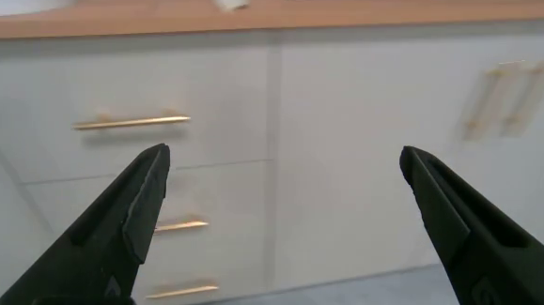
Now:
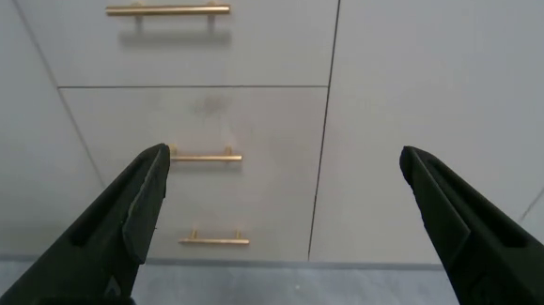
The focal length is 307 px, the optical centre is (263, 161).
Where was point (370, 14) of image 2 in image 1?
[296, 106]
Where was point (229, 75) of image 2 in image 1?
[187, 160]
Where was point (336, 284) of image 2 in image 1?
out of view
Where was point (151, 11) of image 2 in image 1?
[117, 125]
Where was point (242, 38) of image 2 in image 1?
[196, 132]
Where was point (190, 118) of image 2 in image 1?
hidden
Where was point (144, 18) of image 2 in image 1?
[108, 129]
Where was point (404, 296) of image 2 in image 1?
out of view
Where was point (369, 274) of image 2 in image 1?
[323, 293]
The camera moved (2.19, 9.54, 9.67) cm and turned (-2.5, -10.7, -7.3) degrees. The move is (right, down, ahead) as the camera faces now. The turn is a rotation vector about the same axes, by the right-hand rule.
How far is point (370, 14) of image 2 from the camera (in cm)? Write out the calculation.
In image 1: (296, 106)
Lens distortion: small
Without the rotation = (296, 106) rotated by (2.5, 10.7, 7.3) degrees = (364, 98)
Disparity in y = 98 − 14 = 84 px
Pixels from centre = 98 − 161 = -63 px
Depth = (focal length × move down − pixels from centre × move ahead) / disparity = (307 × 9.54 − (-63) × 9.67) / 84 = (2928.78 − (-609.21)) / 84 = 3537.99 / 84 = 42.1 cm
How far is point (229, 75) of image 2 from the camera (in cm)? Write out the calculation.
In image 1: (187, 160)
Lens distortion: small
Without the rotation = (187, 160) rotated by (2.5, 10.7, 7.3) degrees = (247, 141)
Disparity in y = 141 − 75 = 66 px
Pixels from centre = 141 − 161 = -20 px
Depth = (focal length × move down − pixels from centre × move ahead) / disparity = (307 × 9.54 − (-20) × 9.67) / 66 = (2928.78 − (-193.4)) / 66 = 3122.18 / 66 = 47.3 cm
